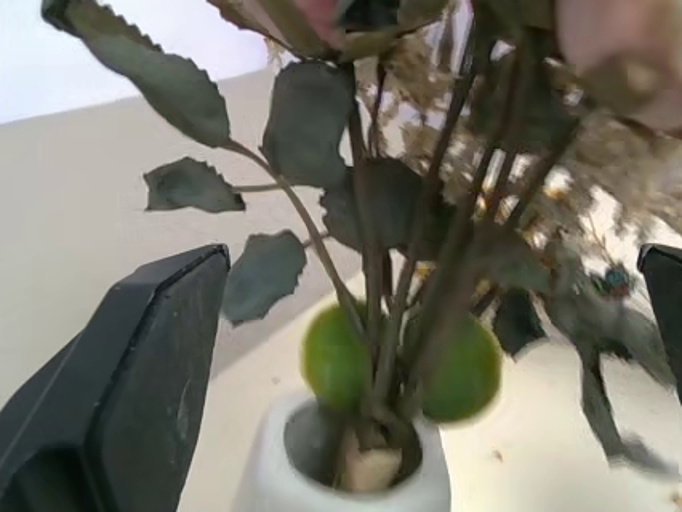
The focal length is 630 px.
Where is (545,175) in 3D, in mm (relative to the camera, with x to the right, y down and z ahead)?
(42, -17, 129)

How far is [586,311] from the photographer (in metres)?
0.15

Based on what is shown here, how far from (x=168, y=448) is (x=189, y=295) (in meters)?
0.02

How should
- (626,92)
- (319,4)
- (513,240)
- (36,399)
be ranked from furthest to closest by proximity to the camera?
(513,240) → (319,4) → (626,92) → (36,399)

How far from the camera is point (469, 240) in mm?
140

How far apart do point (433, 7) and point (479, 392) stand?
0.09 meters

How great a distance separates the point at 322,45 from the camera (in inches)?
4.82

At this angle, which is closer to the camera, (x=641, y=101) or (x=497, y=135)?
(x=641, y=101)

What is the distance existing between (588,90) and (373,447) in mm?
98

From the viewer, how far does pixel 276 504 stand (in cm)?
15.1

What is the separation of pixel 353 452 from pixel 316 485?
1.1cm

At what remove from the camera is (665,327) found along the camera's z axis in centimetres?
9.4

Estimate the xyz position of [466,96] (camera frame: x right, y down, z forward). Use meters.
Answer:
(0.027, -0.034, 0.131)

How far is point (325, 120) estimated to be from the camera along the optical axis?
5.43 inches

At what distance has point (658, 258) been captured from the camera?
0.09 meters

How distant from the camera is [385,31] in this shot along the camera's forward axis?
117 millimetres

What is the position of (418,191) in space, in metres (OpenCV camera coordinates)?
(0.018, -0.015, 0.144)

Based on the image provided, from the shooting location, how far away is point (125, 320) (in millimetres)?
75

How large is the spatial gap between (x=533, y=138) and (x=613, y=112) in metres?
0.03

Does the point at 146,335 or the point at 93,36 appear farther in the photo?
the point at 93,36

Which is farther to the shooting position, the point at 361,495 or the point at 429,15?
the point at 361,495

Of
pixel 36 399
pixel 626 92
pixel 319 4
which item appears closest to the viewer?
pixel 36 399

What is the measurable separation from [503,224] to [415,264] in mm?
23
